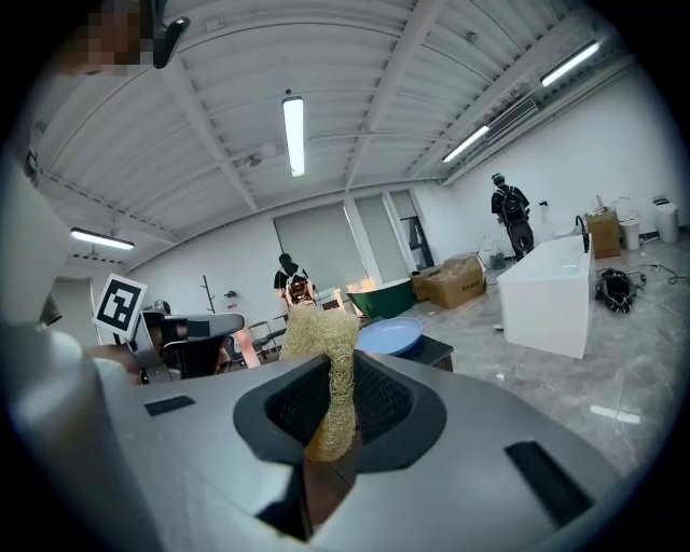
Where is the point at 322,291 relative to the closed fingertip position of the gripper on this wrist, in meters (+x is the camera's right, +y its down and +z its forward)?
(-0.393, 0.332, 2.932)

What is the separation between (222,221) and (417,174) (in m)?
4.289

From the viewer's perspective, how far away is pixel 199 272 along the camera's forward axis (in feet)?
8.333

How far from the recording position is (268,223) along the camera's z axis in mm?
2963

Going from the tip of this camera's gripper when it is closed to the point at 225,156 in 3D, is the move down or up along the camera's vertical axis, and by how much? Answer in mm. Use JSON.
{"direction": "up", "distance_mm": 1401}

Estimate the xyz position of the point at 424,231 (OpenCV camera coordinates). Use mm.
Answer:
(1973, -984, 3734)

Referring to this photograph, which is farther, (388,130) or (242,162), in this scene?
(388,130)

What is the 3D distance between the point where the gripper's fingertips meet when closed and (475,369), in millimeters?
1465

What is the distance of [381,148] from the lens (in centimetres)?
244.0

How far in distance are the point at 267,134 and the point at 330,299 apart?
8.150 ft

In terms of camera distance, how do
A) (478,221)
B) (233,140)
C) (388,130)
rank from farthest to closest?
1. (478,221)
2. (388,130)
3. (233,140)

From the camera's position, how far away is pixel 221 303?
257.8cm

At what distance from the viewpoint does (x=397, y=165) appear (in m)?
3.111

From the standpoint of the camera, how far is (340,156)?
2.412 meters

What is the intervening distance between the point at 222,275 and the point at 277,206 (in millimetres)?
1711

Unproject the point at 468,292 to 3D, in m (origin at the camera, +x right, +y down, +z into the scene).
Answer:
(1.845, 0.321, 2.075)

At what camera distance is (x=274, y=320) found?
2.767 metres

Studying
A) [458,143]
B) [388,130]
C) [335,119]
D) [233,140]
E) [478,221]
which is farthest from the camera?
[478,221]

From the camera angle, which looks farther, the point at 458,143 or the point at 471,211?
the point at 471,211

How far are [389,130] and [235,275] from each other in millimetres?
3607

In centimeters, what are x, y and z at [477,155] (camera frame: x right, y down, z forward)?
(307.2, -267.0, 266.8)

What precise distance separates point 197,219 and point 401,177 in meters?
4.444

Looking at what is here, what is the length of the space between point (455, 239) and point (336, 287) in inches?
129.35

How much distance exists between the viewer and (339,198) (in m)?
3.313

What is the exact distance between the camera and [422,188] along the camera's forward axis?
3.756 meters

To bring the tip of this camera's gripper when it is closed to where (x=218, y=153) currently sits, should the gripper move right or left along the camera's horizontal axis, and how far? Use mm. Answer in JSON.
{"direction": "left", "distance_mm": 1369}

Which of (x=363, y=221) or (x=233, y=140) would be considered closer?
(x=233, y=140)
